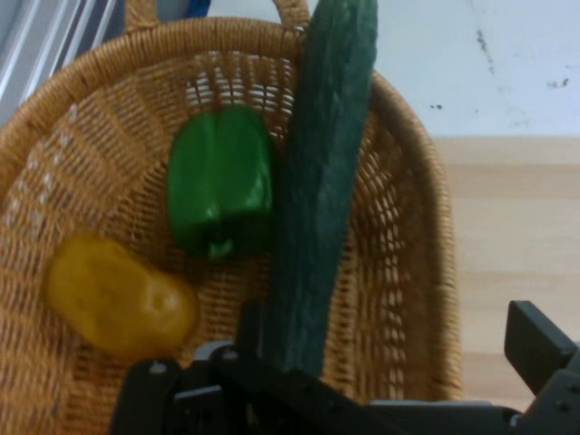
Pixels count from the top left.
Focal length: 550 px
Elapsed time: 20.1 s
Prompt: Measure the width of the green pepper at (221, 182) from the image. Answer in millimetres.
Response: 59 millimeters.

Prompt: Give me the longest visible dimension of the green pepper at (221, 182). Answer in millimetres.
Response: 83 millimeters.

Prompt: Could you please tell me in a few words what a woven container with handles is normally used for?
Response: Holding and carrying items

Prompt: Find the distance between the cucumber at (323, 182) and the camera. Answer in millimetres.
Response: 260 millimeters.

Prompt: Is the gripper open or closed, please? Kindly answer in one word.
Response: Open

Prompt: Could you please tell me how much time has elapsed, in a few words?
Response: 20.1 seconds

Prompt: Say how far the cucumber at (323, 182) is from the green pepper at (221, 182). Answer in millimetres.
Response: 59 millimeters.

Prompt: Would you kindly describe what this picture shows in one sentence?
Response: A wicker basket holding a long cucumber, a green pepper and a lumpy yellow-orange item sits on a light surface, with parts of a black gripper visible at the bottom.

